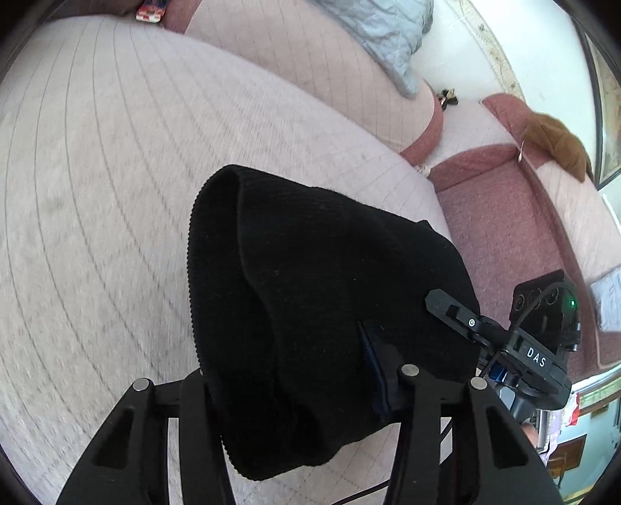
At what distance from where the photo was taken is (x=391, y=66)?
0.35 metres

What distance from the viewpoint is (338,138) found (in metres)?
0.37

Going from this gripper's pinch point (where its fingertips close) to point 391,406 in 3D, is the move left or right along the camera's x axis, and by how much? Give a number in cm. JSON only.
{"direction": "right", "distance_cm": 2.7}

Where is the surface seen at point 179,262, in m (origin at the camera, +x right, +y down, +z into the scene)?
(-0.089, 0.001, 0.146)

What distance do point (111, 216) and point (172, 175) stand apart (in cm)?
6.2

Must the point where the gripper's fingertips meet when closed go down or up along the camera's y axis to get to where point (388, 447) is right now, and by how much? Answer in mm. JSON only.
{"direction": "down", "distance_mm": 160}

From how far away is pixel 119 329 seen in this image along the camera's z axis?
10.4 cm

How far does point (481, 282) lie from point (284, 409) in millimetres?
640

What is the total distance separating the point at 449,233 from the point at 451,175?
0.693 ft

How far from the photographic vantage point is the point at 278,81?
352mm

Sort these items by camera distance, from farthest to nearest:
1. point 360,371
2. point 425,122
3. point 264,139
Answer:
1. point 425,122
2. point 264,139
3. point 360,371

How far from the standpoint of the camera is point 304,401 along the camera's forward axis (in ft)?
0.25

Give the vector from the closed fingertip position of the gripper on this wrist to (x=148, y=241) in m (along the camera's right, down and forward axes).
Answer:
(-0.110, -0.048, 0.006)

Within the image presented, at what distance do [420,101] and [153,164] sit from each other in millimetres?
600

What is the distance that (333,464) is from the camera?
0.14m

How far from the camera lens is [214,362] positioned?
0.08 metres

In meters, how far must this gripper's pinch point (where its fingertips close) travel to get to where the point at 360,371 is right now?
0.05

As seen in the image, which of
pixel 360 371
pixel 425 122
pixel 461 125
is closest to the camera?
pixel 360 371

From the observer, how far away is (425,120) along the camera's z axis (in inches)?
19.46

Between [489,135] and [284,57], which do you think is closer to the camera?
[284,57]

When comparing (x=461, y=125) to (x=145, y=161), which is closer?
(x=145, y=161)

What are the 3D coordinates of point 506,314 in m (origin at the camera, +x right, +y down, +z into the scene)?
(0.495, 0.135, 0.439)

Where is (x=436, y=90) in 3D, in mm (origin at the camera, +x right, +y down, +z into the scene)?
(457, -614, 606)

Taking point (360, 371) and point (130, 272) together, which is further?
point (130, 272)

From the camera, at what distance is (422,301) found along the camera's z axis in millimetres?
125

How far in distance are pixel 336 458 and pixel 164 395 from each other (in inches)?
6.42

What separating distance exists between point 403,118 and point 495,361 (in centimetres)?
56.0
